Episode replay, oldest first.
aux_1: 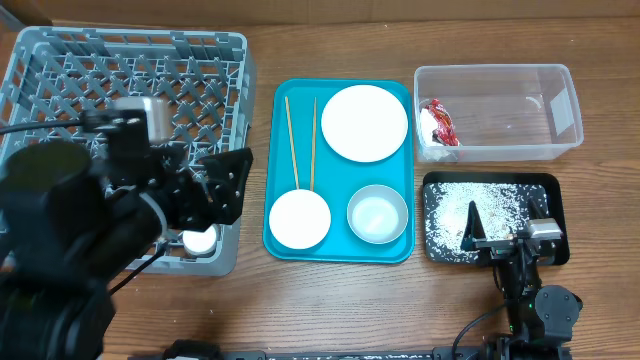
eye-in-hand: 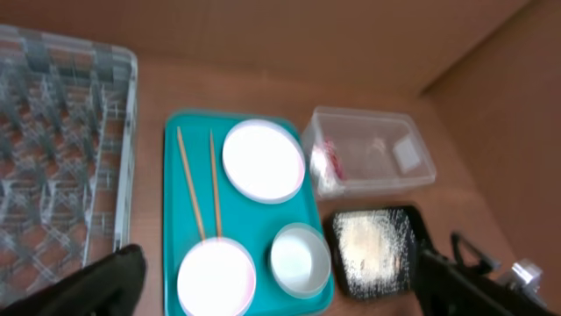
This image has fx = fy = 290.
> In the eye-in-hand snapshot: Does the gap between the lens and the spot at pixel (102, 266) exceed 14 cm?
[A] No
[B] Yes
[A]
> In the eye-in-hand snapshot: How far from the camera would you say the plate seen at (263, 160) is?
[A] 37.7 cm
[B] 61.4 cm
[B]
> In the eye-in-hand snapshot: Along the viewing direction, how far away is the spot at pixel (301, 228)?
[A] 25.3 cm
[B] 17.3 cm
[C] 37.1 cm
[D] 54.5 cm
[D]
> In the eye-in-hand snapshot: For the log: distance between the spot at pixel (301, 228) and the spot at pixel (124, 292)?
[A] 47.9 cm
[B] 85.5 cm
[A]
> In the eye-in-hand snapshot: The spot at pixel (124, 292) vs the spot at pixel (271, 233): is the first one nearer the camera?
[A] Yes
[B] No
[A]
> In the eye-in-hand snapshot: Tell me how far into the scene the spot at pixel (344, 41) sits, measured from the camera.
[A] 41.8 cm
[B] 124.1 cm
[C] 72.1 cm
[C]
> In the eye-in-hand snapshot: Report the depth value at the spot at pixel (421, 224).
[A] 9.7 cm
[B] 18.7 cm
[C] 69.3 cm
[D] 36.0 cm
[C]
